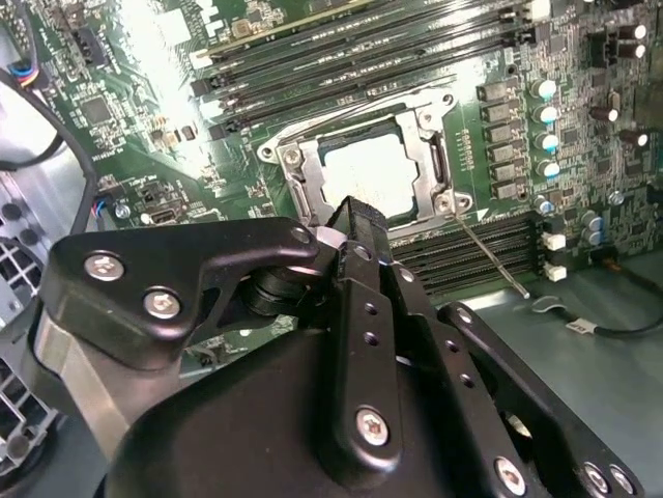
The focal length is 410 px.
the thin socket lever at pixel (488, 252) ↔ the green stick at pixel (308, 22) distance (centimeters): 15
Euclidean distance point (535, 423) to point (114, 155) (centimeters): 22
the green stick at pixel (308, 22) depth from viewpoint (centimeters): 19
